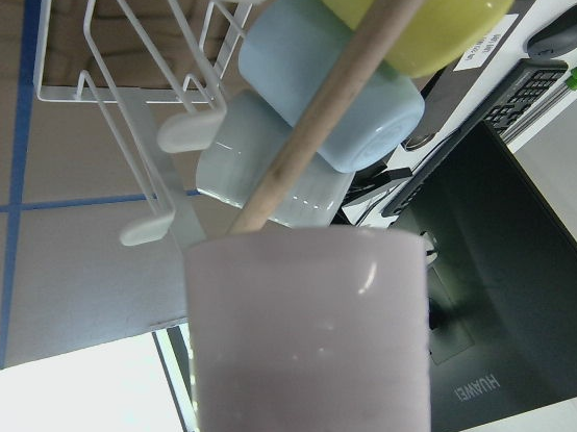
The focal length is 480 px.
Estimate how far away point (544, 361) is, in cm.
56.4
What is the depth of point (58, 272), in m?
0.540
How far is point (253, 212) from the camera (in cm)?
22.7
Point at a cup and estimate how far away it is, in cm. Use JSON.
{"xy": [309, 326], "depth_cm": 9.9}
